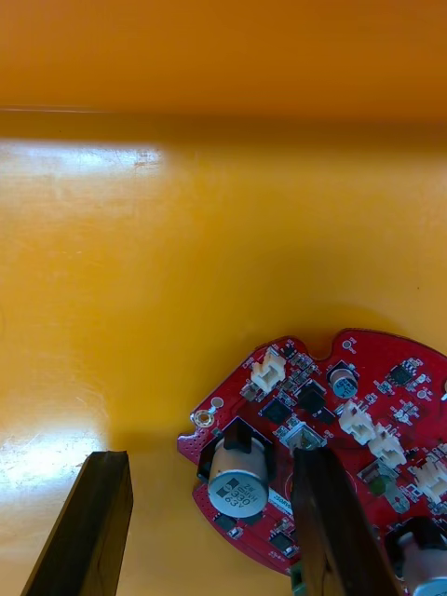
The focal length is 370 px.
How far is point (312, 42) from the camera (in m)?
0.087
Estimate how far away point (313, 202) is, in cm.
9.7
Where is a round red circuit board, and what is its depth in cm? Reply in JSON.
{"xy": [418, 413], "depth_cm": 9.9}
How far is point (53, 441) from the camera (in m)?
0.110
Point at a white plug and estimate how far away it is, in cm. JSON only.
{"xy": [351, 419], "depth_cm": 9.7}
